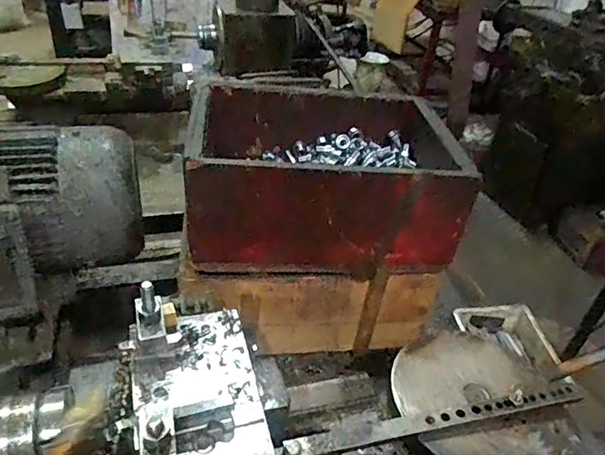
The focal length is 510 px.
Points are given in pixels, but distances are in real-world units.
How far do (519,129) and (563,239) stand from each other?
550 millimetres

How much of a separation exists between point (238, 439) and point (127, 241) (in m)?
0.326

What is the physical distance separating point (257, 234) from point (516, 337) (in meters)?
0.491

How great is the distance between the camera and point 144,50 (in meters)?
1.203

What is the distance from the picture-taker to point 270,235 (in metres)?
0.626

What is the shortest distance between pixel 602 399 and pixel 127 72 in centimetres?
170.6

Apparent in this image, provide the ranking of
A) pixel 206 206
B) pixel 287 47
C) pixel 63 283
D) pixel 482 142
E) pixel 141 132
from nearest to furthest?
pixel 206 206, pixel 63 283, pixel 287 47, pixel 141 132, pixel 482 142

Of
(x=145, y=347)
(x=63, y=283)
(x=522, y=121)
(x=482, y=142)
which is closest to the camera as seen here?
(x=145, y=347)

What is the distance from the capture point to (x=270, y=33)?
121.9 cm

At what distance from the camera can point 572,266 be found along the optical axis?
2.207 meters

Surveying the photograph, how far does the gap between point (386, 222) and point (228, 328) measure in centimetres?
23.4

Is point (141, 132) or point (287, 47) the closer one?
point (287, 47)

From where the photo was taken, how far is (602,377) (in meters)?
1.720

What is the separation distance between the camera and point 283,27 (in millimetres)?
1235

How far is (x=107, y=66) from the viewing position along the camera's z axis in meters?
1.286

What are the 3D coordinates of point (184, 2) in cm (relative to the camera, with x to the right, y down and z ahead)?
(-61.6, -116.8, 263.8)

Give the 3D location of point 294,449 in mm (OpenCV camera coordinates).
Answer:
(-8, 210, 481)

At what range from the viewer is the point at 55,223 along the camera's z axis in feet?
2.038

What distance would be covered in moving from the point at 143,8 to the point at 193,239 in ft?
7.604

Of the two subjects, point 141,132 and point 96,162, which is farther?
point 141,132

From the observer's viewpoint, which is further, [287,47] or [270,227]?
[287,47]

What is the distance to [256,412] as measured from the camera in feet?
1.511

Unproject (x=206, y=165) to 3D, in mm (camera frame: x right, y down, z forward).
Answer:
(-106, -68, 559)
